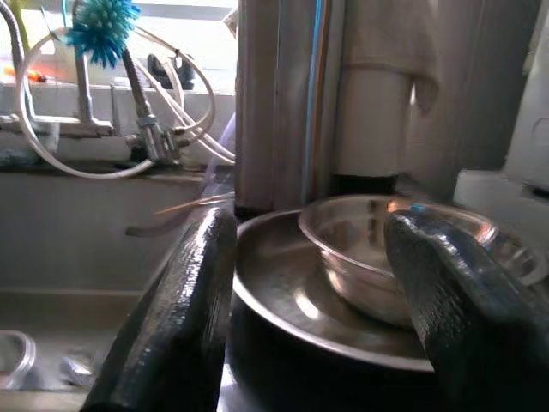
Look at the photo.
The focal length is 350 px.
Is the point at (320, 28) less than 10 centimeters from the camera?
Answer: nope
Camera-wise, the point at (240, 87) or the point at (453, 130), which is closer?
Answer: the point at (240, 87)
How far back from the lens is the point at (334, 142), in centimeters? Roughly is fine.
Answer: 35 centimeters
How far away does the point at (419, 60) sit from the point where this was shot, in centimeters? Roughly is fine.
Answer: 41 centimeters
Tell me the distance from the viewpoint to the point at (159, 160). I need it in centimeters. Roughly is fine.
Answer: 42 centimeters
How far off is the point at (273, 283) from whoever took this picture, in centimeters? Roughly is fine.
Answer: 24 centimeters
